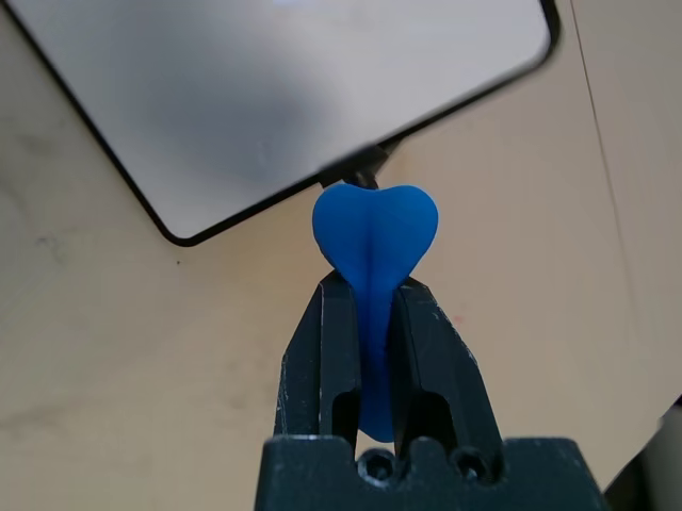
[request] Distance of the surface at (x=289, y=120) from the lens (centimetres)?
[reply] 19.3 cm
[request] Camera-to-surface at (x=58, y=128) range (centimetres)?
[reply] 19.5 cm
[request] In this picture, how far from the camera is the surface at (x=254, y=445) (centimetres)?
[reply] 24.3 cm
[request] distance camera the surface at (x=357, y=23)
Give it in centimetres.
[reply] 17.4 cm
[request] What's the depth to the surface at (x=124, y=339) (centimetres)?
[reply] 21.2 cm
